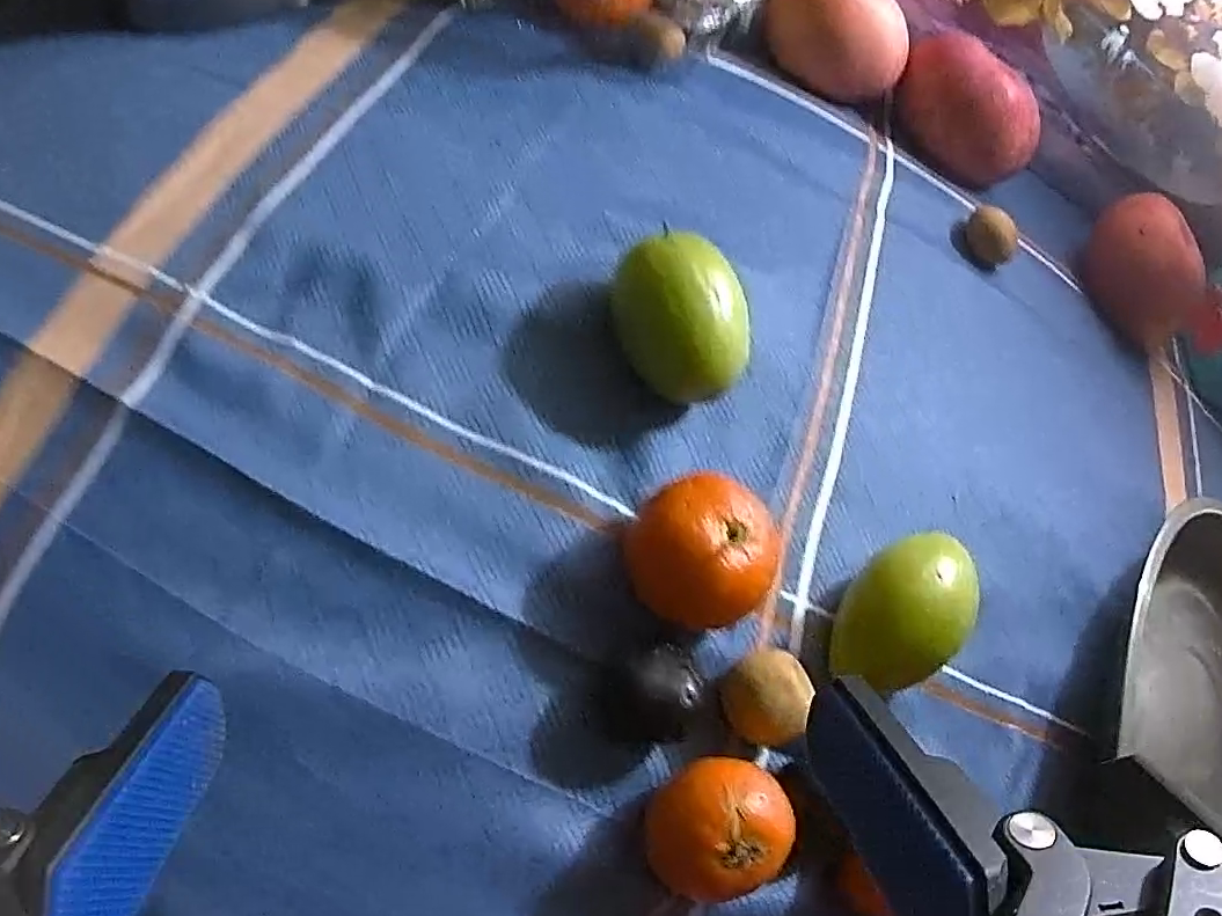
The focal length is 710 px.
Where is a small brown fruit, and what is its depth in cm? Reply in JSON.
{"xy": [766, 696], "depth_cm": 16.2}
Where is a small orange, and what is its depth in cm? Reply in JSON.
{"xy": [721, 821], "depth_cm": 13.9}
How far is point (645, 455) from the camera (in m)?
0.199
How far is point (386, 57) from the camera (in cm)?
24.5
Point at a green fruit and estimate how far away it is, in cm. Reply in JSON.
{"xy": [675, 299], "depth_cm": 18.3}
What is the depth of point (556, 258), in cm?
21.8
